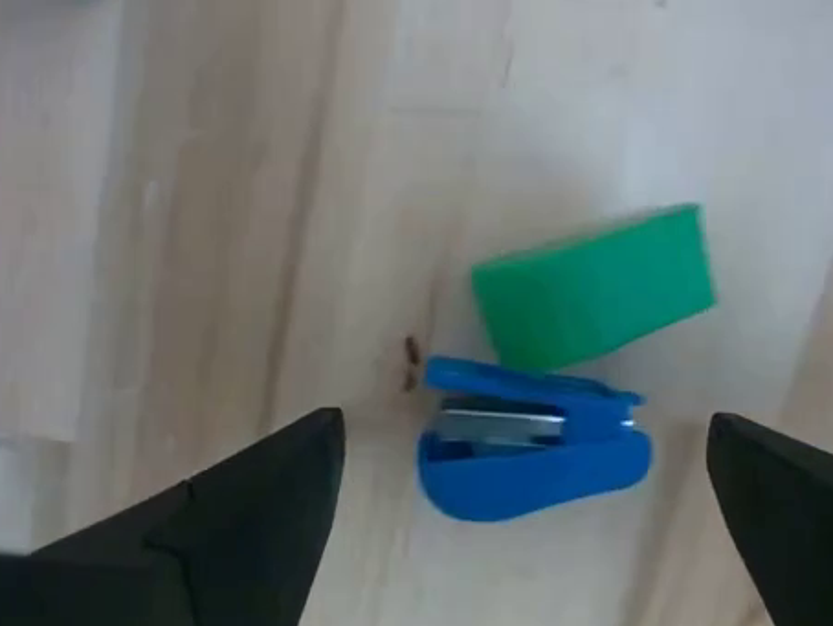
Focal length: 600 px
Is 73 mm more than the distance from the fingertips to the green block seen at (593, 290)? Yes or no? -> yes
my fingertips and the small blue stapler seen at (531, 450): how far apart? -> 12 mm
